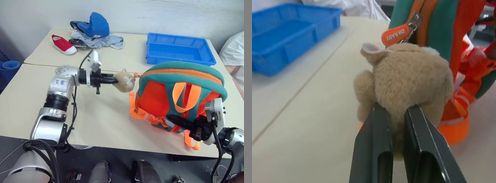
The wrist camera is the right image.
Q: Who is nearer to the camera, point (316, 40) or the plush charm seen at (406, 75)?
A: The plush charm seen at (406, 75).
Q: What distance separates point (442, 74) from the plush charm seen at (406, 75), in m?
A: 0.024 m.
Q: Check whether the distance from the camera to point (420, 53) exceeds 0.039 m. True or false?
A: True.
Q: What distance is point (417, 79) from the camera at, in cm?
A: 8.3 cm.
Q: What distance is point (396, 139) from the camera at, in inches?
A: 3.1 in.
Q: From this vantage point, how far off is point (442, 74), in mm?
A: 90 mm.
